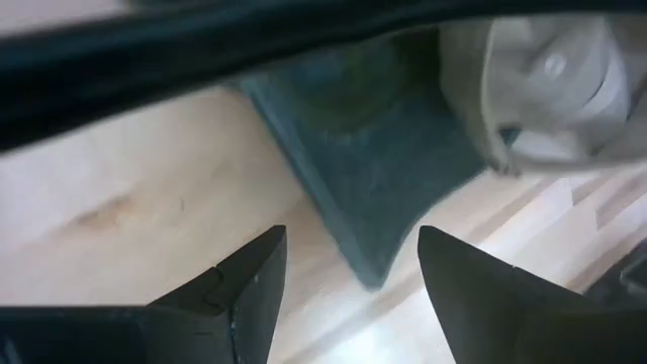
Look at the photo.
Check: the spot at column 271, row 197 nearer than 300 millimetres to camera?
Yes

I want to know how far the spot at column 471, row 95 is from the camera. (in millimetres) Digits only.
150

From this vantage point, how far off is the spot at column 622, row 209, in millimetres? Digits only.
311

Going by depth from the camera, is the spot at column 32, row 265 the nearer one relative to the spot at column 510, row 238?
Yes

